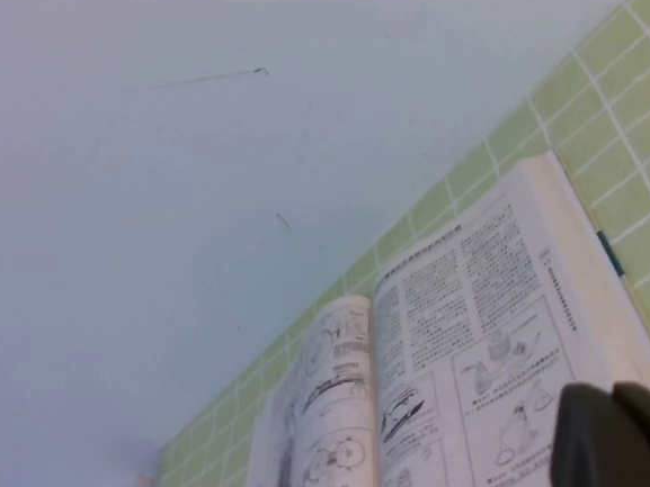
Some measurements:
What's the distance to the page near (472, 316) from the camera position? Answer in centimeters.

45.6 centimeters from the camera.

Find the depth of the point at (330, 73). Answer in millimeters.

It's about 540 millimeters away.

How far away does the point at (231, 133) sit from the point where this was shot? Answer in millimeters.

Estimated at 567 millimeters.

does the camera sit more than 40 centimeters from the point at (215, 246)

Yes

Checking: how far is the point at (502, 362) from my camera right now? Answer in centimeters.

The camera is 40.9 centimeters from the point at (502, 362).

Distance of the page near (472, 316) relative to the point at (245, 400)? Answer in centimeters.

approx 35.5 centimeters

